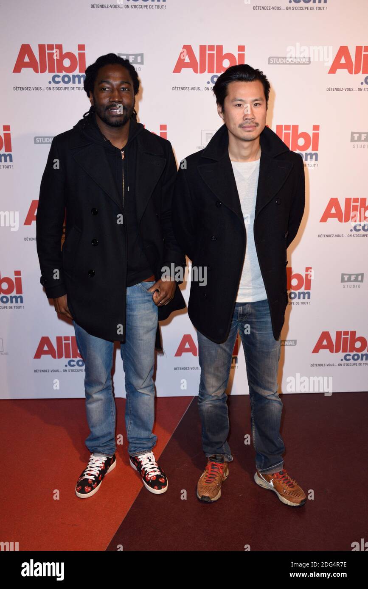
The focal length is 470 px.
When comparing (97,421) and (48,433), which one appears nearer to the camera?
(97,421)

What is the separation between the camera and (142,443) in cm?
265

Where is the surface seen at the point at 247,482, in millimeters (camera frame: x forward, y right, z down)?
(2600, 355, 1053)

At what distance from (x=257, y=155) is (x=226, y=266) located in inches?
22.1

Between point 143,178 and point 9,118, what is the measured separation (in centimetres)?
144

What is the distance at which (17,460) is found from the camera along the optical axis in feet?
9.37

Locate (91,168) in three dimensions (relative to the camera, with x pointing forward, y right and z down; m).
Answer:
(2.26, -0.45, -0.62)

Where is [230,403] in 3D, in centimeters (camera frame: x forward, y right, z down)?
(357, 35, 84)

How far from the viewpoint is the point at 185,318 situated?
3.56 metres

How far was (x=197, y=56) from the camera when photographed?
314 cm

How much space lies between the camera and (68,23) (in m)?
3.07

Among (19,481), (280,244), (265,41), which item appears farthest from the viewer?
(265,41)

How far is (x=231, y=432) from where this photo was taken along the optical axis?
124 inches

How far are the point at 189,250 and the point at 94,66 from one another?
40.4 inches

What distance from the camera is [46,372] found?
11.9 feet

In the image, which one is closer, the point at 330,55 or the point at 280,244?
the point at 280,244

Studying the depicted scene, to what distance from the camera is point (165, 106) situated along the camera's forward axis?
320 centimetres

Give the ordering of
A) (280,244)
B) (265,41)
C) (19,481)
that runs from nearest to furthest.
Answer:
(280,244) < (19,481) < (265,41)

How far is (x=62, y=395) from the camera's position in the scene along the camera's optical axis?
3.68 metres

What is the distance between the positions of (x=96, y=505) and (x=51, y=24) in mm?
2989

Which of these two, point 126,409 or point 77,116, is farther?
point 77,116

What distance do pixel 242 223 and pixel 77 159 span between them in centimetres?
86

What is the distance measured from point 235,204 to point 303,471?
1614 millimetres
